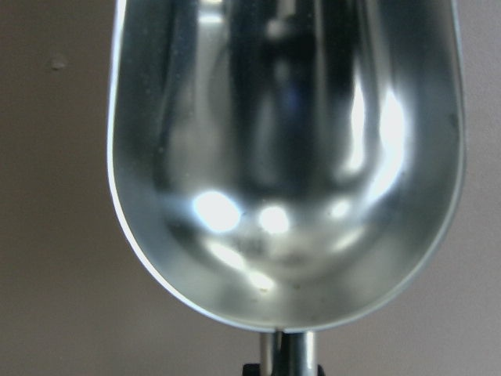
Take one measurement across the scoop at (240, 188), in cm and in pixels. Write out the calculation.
Actual size ≈ 11.7 cm
Endpoints: (111, 188), (459, 188)
Size in the image = 459 − 111 = 348 px
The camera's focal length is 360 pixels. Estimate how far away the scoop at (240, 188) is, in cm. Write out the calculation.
Depth = focal length × actual size ÷ size in the image = 360 × 11.7 ÷ 348 = 12.1 cm
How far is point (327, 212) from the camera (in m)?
0.130
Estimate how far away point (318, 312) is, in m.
0.112
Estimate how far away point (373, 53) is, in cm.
13.1
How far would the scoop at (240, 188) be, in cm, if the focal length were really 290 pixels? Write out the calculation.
Depth = focal length × actual size ÷ size in the image = 290 × 11.7 ÷ 348 = 9.8 cm
